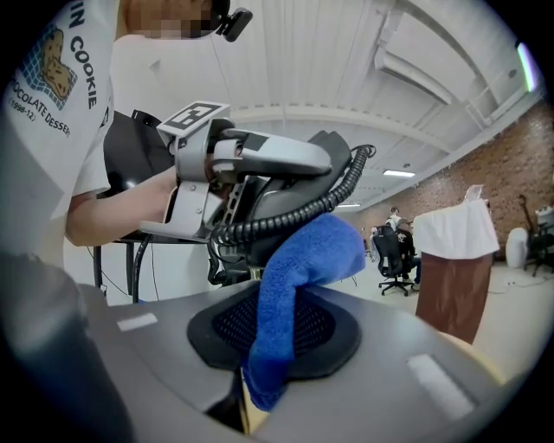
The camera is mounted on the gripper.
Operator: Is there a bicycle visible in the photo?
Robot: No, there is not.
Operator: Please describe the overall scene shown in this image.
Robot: A wide-angle view shows a blue cloth in the foreground, beside a mechanical device with a black coiled cord and a person in a white printed shirt. Behind them is a large room with a white ceiling, a brick wall and black office chairs. A white cloth is draped over a brown object on the right.
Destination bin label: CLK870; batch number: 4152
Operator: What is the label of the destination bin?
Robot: The destination bin label is CLK870.
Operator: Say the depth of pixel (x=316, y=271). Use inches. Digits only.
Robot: 2.7
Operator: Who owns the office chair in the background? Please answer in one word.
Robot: Unknown
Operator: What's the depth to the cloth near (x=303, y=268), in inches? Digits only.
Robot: 2.6
